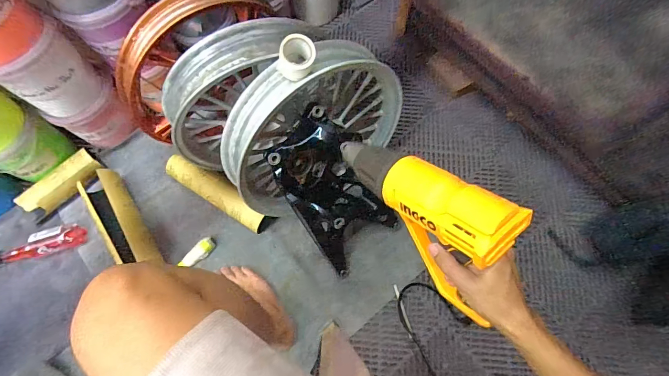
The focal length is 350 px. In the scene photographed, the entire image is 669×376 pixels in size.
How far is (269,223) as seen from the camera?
81.8 centimetres

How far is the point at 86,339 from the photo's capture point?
1.101 ft

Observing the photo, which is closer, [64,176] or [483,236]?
[483,236]

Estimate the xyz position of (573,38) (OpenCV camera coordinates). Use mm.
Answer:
(439, -274, 643)

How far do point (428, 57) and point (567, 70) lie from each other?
33.1 cm

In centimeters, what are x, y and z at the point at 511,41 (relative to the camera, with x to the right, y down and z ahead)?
(37.3, -30.9, 73.7)

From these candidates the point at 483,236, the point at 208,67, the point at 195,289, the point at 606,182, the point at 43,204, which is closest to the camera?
the point at 483,236

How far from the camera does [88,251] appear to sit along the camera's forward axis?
2.688ft

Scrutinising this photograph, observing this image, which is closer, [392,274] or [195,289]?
[195,289]

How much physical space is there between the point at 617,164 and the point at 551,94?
19.1 cm

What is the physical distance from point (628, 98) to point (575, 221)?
0.286m

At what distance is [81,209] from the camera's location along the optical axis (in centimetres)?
85.3

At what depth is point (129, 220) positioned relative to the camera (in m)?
0.788

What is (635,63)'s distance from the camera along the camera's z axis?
576 millimetres

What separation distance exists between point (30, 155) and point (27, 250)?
217mm

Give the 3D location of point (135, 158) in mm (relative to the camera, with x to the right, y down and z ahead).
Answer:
(-504, -76, 886)

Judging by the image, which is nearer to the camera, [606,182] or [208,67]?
[208,67]

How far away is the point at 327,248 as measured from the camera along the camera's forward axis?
783 millimetres

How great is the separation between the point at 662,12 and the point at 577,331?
655 mm

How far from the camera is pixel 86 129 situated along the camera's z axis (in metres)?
0.807

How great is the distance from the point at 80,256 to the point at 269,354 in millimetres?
688

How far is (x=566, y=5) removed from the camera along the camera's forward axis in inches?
23.97

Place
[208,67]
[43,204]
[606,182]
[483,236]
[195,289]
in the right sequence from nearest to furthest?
[483,236], [195,289], [208,67], [606,182], [43,204]
